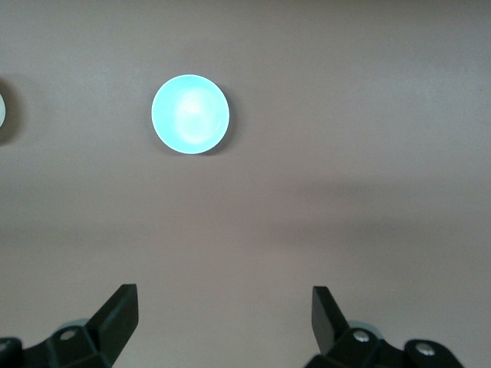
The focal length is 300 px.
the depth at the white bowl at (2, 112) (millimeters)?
Estimated at 489 mm.
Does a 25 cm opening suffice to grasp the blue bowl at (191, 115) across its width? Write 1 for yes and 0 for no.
1
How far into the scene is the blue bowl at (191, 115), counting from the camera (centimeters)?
The depth is 49 cm.
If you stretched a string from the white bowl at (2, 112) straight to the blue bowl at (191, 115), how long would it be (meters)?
Somewhere around 0.31 m.
